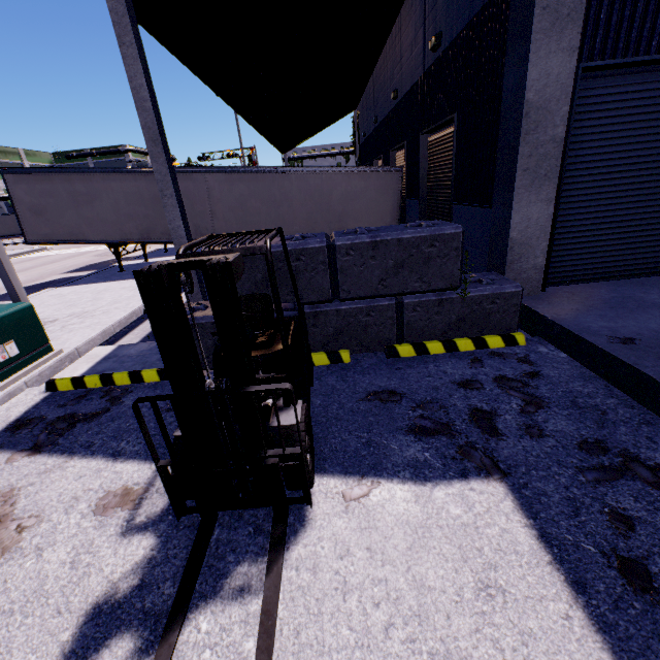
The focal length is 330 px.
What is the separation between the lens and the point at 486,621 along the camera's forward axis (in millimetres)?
2057

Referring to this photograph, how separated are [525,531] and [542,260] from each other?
16.0ft

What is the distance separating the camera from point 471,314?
535cm

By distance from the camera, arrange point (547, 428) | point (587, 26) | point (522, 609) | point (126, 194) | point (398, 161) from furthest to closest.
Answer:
1. point (398, 161)
2. point (126, 194)
3. point (587, 26)
4. point (547, 428)
5. point (522, 609)

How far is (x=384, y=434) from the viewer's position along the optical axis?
12.0 ft

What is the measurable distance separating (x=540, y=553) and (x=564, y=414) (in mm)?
1832

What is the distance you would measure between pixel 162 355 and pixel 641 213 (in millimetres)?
8042

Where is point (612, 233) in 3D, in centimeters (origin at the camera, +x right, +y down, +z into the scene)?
(519, -177, 607)

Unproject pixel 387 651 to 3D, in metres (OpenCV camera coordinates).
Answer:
(0.34, 1.92, 1.97)

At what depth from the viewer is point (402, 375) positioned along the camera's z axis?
15.5 ft

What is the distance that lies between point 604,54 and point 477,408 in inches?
220

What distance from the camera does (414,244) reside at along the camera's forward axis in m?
4.89

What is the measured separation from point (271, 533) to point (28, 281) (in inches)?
784

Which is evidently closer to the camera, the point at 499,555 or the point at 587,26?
the point at 499,555

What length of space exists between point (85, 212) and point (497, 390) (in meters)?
15.8

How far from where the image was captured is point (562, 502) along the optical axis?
2727 millimetres

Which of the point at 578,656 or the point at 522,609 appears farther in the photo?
the point at 522,609

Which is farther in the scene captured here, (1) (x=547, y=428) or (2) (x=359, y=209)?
(2) (x=359, y=209)

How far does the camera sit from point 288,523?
9.18ft

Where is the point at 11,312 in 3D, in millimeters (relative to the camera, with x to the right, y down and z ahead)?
(-5370, -287, 5570)

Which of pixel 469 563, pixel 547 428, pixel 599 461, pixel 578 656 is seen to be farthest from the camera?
pixel 547 428

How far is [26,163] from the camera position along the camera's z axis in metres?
62.9

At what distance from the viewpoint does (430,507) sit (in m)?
2.80
